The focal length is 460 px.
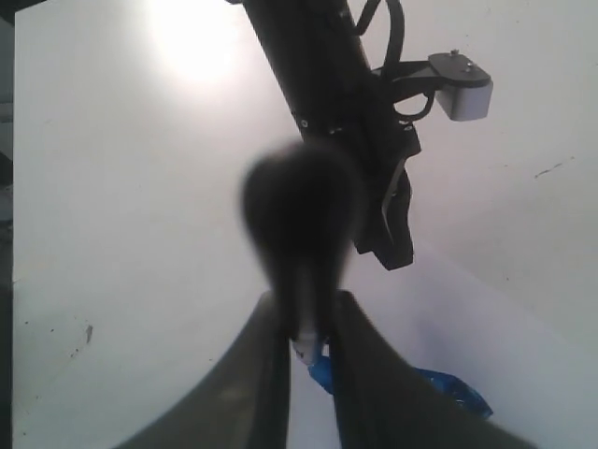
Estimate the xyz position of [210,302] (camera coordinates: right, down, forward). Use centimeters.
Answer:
(-7.5, 8.4, 39.7)

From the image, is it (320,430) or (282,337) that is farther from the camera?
(320,430)

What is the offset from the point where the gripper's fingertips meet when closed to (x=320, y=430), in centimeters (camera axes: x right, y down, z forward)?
(1.4, 12.3, 20.1)

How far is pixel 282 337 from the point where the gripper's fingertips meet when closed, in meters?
0.021

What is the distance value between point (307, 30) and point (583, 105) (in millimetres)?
354

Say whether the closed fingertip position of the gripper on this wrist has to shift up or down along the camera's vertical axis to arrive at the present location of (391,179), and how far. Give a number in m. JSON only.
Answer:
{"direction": "up", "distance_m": 0.048}

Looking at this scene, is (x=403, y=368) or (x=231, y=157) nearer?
(x=403, y=368)

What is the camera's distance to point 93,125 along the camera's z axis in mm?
579

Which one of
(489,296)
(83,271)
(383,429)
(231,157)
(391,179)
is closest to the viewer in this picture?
(383,429)

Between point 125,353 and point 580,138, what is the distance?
0.450 meters

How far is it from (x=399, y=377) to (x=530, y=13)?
61.5 cm

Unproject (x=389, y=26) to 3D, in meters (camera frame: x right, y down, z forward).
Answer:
(0.118, -0.230, 0.600)

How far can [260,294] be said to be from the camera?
394mm

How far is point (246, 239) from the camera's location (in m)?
0.430

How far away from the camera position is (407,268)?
1.262 feet

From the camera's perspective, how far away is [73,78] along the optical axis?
2.148ft

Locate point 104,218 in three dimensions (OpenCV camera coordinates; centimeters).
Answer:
(-20.0, 1.4, 47.8)

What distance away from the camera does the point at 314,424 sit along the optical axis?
12.76 inches

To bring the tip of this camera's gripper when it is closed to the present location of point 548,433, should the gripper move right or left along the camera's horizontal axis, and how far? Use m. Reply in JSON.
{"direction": "right", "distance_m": 0.159}

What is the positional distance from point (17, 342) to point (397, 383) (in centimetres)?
43.1

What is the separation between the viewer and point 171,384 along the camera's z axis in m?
0.359

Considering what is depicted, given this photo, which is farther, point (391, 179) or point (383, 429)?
point (391, 179)

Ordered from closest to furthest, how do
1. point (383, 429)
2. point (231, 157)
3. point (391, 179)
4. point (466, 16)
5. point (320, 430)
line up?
1. point (383, 429)
2. point (391, 179)
3. point (320, 430)
4. point (231, 157)
5. point (466, 16)

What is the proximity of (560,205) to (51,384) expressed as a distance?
1.467ft

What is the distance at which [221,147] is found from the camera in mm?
514

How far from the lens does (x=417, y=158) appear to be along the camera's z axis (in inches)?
17.96

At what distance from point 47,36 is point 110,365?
0.598 m
